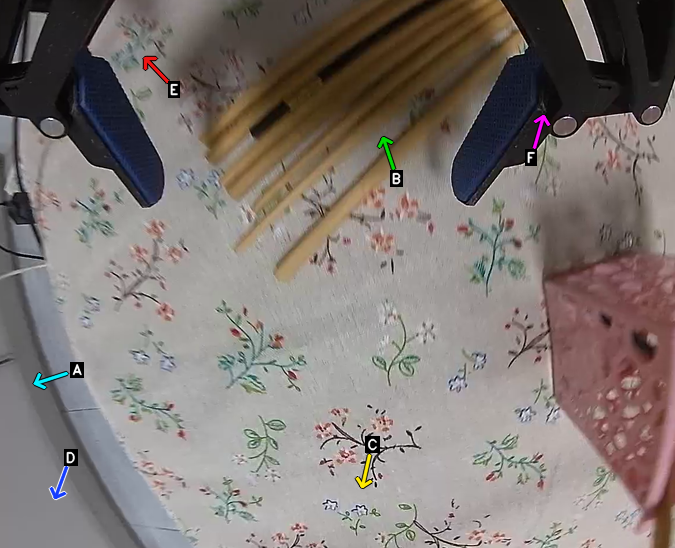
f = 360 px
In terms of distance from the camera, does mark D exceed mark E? Yep
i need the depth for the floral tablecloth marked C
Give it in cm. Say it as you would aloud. Eighteen centimetres
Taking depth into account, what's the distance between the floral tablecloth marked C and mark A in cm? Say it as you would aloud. Sixty-five centimetres
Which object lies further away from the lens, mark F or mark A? Mark A
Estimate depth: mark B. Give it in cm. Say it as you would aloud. Fifteen centimetres
